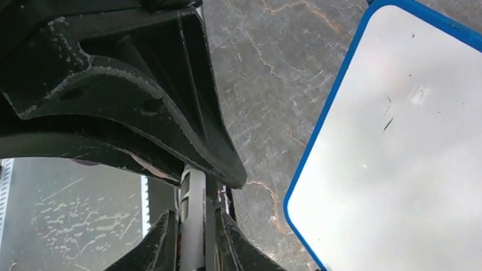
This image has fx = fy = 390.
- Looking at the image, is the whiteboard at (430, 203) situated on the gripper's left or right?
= right
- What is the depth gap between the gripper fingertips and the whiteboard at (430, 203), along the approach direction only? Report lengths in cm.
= 5.1
